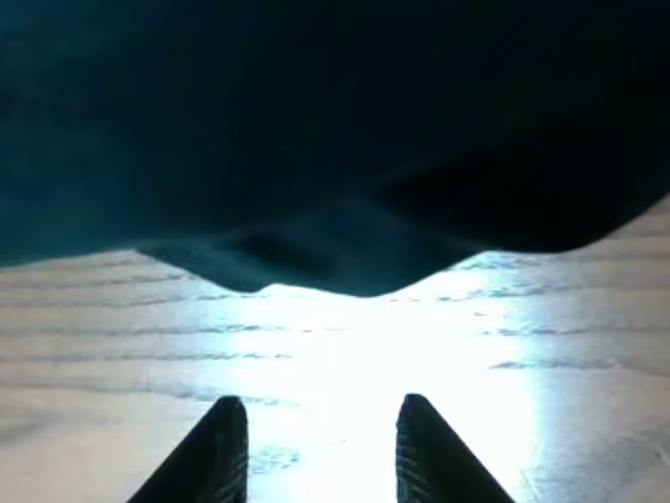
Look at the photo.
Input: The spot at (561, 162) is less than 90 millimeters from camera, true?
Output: no
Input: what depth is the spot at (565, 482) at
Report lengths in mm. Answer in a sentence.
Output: The depth is 159 millimeters.
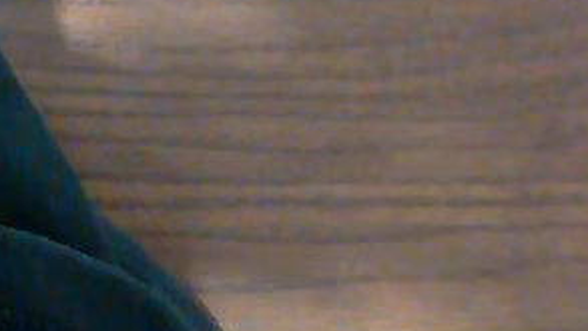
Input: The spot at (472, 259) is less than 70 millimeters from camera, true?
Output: no
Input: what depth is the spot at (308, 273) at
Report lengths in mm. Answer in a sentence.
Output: The depth is 153 millimeters.
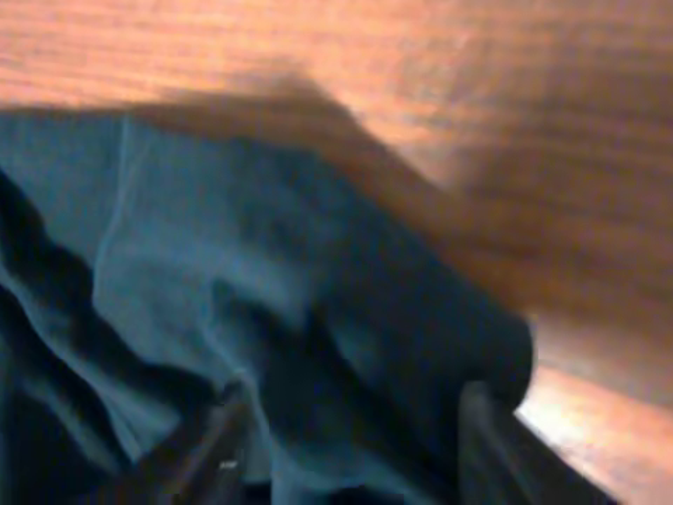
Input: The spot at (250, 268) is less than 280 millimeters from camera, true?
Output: yes
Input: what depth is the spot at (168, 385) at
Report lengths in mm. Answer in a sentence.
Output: The depth is 147 millimeters.
